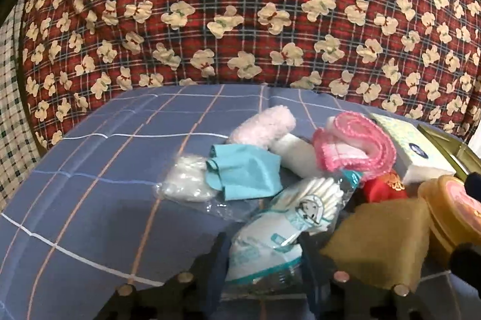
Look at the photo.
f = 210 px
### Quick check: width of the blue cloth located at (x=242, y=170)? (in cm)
4.4 cm.

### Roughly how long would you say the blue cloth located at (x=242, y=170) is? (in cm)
6.2 cm.

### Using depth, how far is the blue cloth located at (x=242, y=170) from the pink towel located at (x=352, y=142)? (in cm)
8.8 cm.

